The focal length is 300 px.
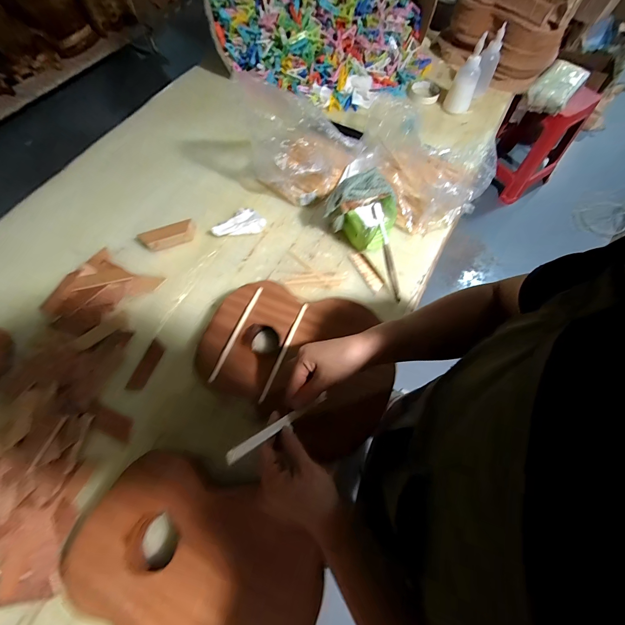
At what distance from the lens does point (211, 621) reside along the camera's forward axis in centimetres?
35.8

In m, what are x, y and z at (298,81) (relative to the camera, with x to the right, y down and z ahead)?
(-0.039, -0.636, 0.831)

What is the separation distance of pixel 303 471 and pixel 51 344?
49.0 centimetres

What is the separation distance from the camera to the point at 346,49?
882mm

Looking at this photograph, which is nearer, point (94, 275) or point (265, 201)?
point (94, 275)

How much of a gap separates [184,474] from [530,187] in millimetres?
2180

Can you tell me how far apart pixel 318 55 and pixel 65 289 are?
90.1 cm

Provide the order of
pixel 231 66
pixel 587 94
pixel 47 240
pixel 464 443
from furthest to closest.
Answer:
pixel 587 94
pixel 231 66
pixel 47 240
pixel 464 443

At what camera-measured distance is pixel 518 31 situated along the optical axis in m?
0.763

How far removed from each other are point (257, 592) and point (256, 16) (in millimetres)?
1289

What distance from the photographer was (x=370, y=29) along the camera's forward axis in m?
0.877

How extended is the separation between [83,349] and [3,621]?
36.1 centimetres

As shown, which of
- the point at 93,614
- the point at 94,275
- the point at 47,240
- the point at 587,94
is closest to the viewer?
the point at 93,614

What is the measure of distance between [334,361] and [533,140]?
2.371 metres

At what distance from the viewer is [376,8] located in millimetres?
900

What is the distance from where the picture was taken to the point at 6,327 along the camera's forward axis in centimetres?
55.5

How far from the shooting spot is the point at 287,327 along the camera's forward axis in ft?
1.673

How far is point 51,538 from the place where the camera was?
1.375 feet

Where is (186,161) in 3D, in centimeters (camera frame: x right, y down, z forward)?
(-31.8, -38.0, 76.1)

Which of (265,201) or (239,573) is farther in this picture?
(265,201)

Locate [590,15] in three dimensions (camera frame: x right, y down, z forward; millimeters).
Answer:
(624, -667, 678)

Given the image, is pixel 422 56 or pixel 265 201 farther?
pixel 422 56

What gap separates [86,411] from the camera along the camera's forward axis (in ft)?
1.581
